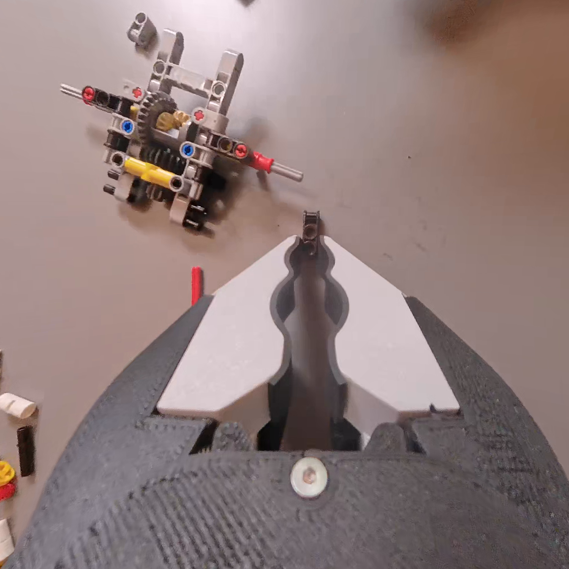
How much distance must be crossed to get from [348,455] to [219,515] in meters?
0.02

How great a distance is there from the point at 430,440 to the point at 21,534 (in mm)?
221

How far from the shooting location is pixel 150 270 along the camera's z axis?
17.0 centimetres

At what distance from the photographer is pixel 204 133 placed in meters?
0.15

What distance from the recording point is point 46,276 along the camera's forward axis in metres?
0.18

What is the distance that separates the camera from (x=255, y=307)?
0.09 metres

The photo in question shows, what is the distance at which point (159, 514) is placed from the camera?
50 mm

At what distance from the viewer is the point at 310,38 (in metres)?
0.16

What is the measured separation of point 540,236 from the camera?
0.14m

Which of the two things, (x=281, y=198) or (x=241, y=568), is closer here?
(x=241, y=568)

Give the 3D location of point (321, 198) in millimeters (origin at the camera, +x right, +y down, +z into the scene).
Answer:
(20, -45, 155)

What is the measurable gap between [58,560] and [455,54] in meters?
0.22

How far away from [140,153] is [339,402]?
14.9 centimetres

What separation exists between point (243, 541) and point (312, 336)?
0.363 ft

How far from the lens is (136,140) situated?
0.504ft

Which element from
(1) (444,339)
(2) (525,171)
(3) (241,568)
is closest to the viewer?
(3) (241,568)

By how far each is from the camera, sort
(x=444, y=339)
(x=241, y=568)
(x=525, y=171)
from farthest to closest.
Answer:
(x=525, y=171) → (x=444, y=339) → (x=241, y=568)

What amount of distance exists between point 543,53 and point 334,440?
22.0 centimetres

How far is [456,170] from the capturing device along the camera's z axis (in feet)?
0.47

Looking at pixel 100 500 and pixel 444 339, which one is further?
pixel 444 339

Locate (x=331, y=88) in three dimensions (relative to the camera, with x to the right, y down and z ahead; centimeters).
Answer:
(2.6, -10.5, 15.6)

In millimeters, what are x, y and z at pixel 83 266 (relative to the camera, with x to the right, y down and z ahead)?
(-108, -11, 177)

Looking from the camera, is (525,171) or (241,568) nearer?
(241,568)
